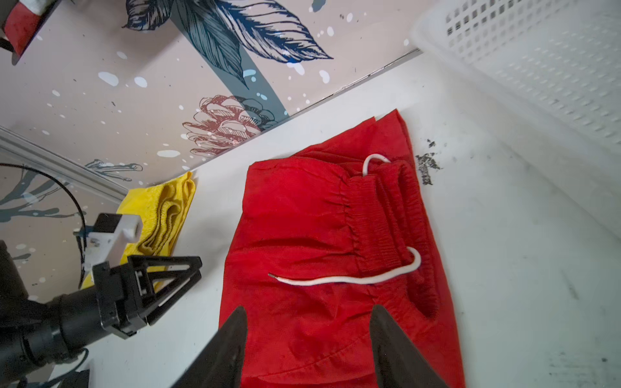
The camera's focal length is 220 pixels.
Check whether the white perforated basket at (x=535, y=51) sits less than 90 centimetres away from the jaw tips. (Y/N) Y
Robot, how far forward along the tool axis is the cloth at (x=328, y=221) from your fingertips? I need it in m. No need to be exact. Approximately 0.18 metres.
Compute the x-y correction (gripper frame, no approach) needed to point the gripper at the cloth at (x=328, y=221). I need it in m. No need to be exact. To line the gripper up with the cloth at (x=328, y=221) in its own frame, it should move 0.03 metres to the right and 0.08 metres down.
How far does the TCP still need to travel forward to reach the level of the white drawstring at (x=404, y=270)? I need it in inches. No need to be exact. 4 inches more.
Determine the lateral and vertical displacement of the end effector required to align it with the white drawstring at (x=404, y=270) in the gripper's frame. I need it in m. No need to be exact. The in-plane displacement from the gripper axis to the white drawstring at (x=404, y=270) amounts to 0.10 metres to the right and 0.08 metres down.
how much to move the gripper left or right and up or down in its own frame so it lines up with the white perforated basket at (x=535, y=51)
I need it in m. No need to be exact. The alignment correction needed for the white perforated basket at (x=535, y=51) in the gripper's frame is 0.29 metres to the right and 0.11 metres up.
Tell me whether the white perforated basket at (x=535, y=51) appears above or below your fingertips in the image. In the image, the white perforated basket at (x=535, y=51) is above the fingertips.
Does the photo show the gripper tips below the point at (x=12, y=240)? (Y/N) Y.
